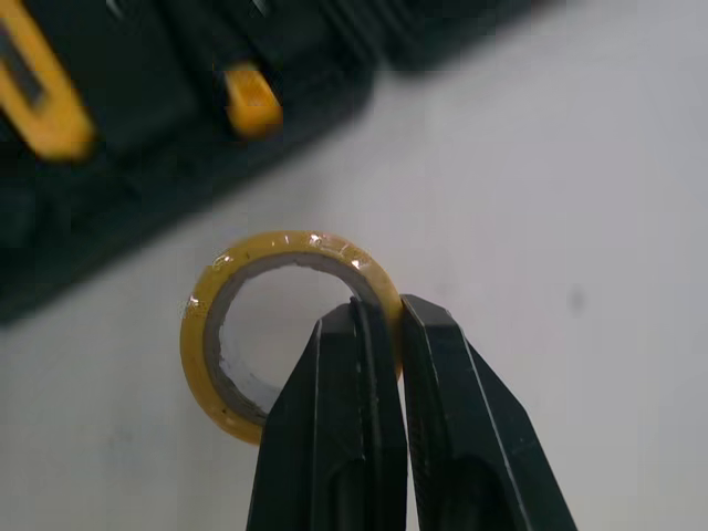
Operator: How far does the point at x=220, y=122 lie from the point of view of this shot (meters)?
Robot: roughly 0.151 m
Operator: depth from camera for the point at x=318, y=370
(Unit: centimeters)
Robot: roughly 7.0 cm
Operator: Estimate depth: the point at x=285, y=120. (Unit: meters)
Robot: roughly 0.153 m
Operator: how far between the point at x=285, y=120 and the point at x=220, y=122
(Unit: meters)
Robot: roughly 0.022 m
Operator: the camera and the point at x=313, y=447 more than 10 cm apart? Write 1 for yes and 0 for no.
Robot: 0
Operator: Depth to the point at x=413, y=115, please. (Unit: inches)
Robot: roughly 6.2 in
